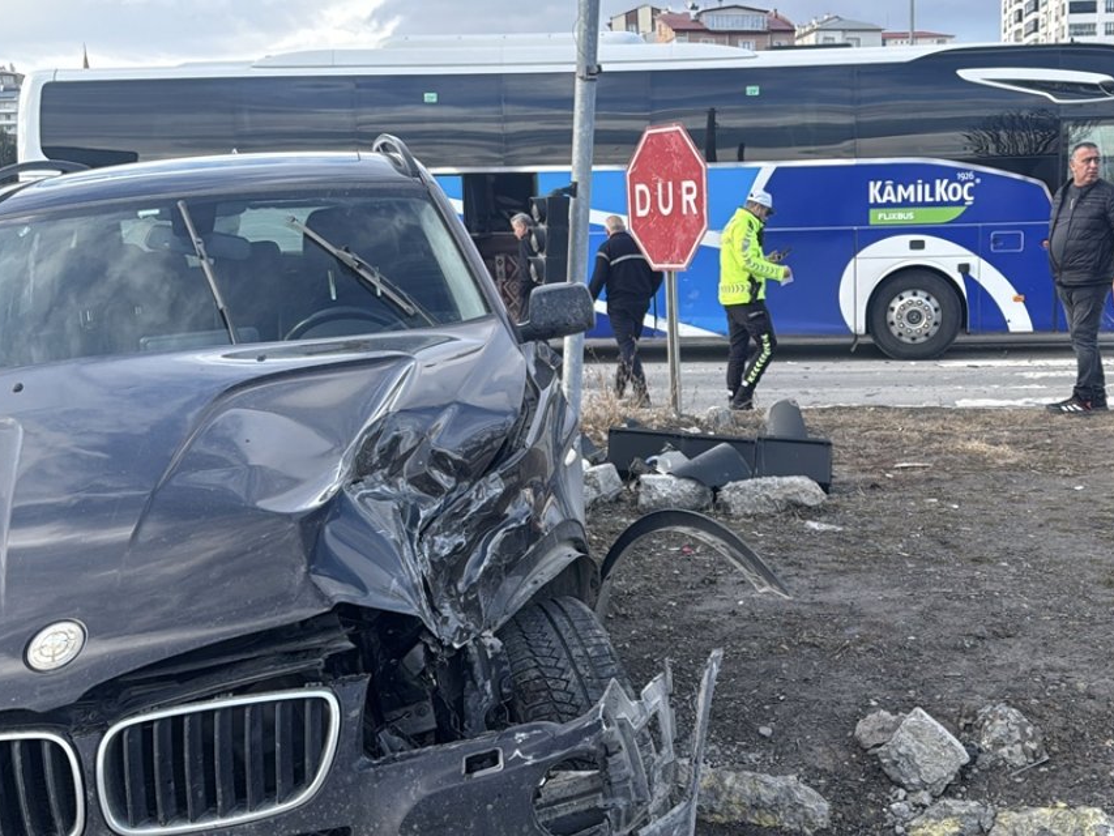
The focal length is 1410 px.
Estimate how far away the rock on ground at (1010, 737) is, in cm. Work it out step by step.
Edges: (962, 736), (1043, 736)
Real size ≈ 23.5 cm
Size in the image = 1043 - 962 = 81 px
Depth = focal length × real size / size in the image = 1410 × 23.5 / 81 = 409.1 cm
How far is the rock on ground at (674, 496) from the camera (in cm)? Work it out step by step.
Edges: (636, 496), (711, 492)
Real size ≈ 39.3 cm
Size in the image = √((711 - 636)² + (496 - 492)²) = 75 px
Depth = focal length × real size / size in the image = 1410 × 39.3 / 75 = 738.8 cm
